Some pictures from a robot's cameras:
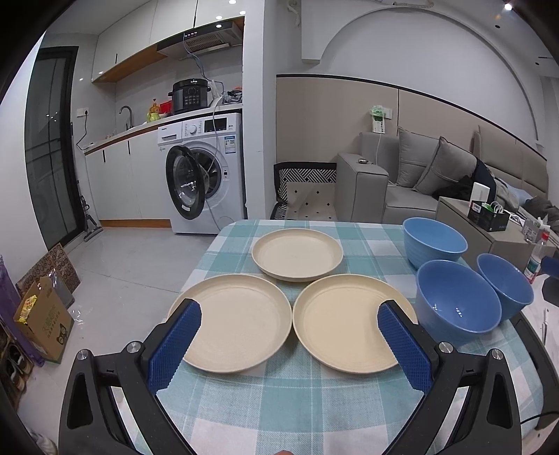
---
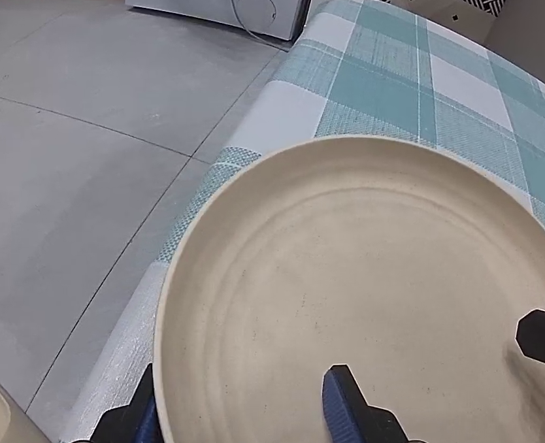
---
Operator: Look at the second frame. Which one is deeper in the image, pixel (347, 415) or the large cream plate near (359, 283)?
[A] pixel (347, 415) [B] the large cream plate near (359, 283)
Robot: [B]
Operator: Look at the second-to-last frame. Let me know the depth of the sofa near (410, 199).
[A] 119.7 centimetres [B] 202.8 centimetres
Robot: [A]
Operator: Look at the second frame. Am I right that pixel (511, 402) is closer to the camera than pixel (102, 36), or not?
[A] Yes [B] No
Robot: [A]
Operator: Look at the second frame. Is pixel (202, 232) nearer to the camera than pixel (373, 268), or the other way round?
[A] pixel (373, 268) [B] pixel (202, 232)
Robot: [B]
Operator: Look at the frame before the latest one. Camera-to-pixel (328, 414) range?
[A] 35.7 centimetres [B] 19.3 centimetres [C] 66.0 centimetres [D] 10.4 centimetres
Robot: [B]
